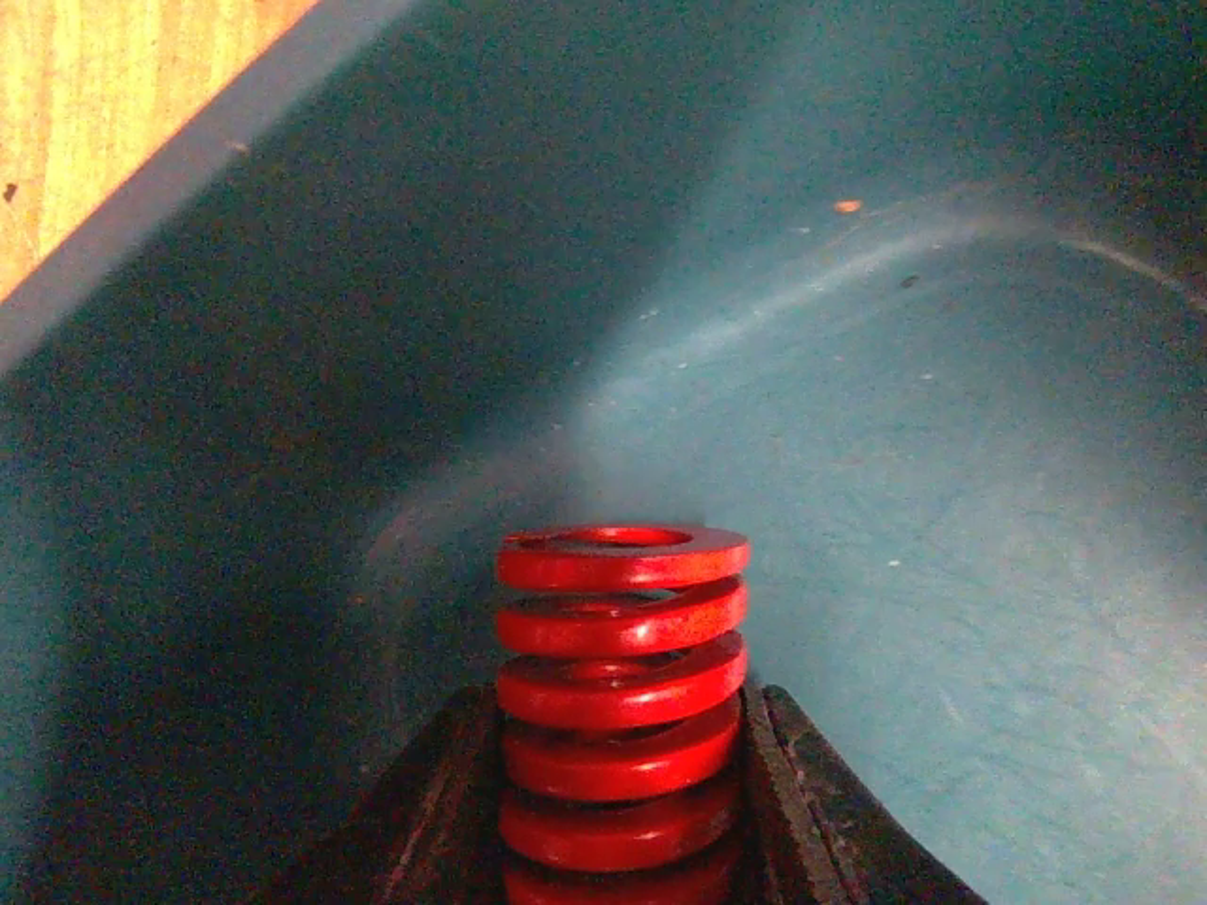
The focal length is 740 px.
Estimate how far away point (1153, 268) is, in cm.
8.3
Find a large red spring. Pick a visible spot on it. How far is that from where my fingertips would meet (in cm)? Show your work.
Where the fingertips would meet: pixel (621, 720), depth ≈ 9.5 cm
Large red spring: pixel (617, 698), depth ≈ 7.6 cm
Ahead = object depth - fingertip depth = 7.6 - 9.5 = -1.9 cm
Right of the fingertips ≈ -0.1 cm
Down from the fingertips ≈ -0.9 cm
Straight-line distance = sqrt(ahead^2 + right^2 + down^2) = sqrt((-1.9)^2 + (-0.1)^2 + (-0.9)^2) = 2.1 cm
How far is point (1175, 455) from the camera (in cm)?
8.3
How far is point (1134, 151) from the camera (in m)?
0.079
